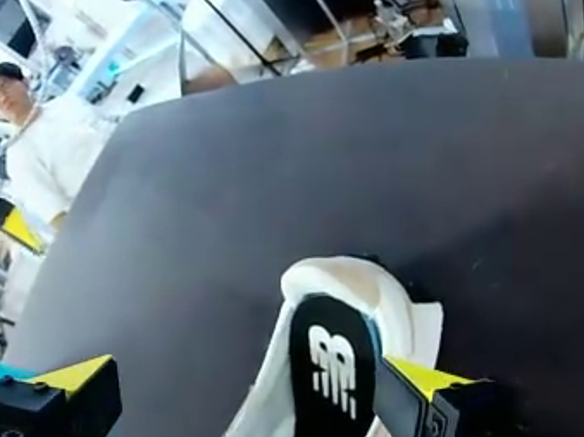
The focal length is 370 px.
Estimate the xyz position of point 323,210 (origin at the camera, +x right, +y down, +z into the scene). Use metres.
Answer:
(0.031, -0.008, 0.361)

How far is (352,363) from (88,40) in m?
5.010

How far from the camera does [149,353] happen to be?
1.308ft

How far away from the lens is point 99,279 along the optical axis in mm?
557

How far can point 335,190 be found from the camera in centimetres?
36.6

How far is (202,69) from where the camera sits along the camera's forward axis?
1.266 metres

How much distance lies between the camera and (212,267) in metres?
0.410

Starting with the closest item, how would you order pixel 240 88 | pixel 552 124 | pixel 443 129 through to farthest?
pixel 552 124
pixel 443 129
pixel 240 88

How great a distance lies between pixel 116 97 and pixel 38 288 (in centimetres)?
332.4

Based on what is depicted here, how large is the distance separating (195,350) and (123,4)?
409.5 cm

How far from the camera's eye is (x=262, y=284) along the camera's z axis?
1.172 ft

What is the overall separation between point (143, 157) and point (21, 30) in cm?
533.7

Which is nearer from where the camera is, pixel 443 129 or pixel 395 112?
pixel 443 129

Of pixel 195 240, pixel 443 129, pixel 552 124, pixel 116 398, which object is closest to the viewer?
pixel 116 398

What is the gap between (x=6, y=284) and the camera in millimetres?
1814

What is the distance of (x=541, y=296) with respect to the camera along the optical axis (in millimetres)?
211

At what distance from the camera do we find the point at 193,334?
37.4cm

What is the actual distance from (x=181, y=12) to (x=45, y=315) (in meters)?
2.558

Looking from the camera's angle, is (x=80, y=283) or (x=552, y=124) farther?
(x=80, y=283)

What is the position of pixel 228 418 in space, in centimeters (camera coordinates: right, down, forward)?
(-5.5, 18.6, 29.8)

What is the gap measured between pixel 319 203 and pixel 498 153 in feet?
0.600

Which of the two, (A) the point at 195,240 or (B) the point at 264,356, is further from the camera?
(A) the point at 195,240

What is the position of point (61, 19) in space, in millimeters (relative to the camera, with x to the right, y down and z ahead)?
(-2882, -2623, 3489)
